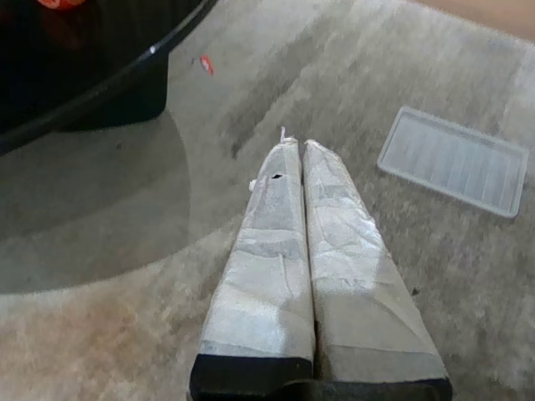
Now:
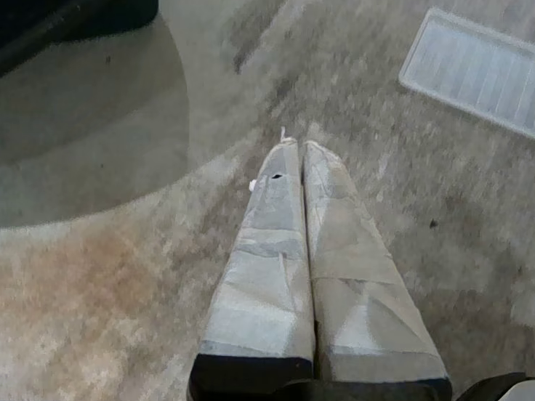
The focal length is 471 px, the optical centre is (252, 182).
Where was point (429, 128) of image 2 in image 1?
[406, 206]
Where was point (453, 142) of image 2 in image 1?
[428, 218]
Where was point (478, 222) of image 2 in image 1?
[457, 290]
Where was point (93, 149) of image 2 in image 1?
[101, 222]
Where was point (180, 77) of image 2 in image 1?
[183, 161]
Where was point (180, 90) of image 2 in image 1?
[183, 172]
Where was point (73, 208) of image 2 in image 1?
[79, 275]
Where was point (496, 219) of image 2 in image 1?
[473, 287]
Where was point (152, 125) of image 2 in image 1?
[156, 202]
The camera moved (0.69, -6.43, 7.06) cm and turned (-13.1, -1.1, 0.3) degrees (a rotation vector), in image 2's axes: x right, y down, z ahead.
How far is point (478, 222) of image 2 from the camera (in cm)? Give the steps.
Same point in image 1: (457, 290)
Lens distortion: small
With the camera's turn undone = (457, 290) rotated by (13.1, 1.1, -0.3) degrees = (463, 180)
Parallax in y = 180 - 222 = -42 px
Pixels from centre = 180 - 182 = -2 px
Depth = (focal length · move down - pixels from centre · move ahead) / parallax = (471 · (-6.43) - (-2) · 7.06) / (-42) = (-3028.53 - (-14.12)) / (-42) = -3014.41 / (-42) = 71.8 cm
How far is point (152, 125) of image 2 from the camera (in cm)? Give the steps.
Same point in image 1: (156, 202)
Lens distortion: small
With the camera's turn undone = (156, 202) rotated by (13.1, 1.1, -0.3) degrees = (164, 94)
Parallax in y = 94 - 125 = -31 px
Pixels from centre = 94 - 182 = -88 px
Depth = (focal length · move down - pixels from centre · move ahead) / parallax = (471 · (-6.43) - (-88) · 7.06) / (-31) = (-3028.53 - (-621.28)) / (-31) = -2407.25 / (-31) = 77.7 cm
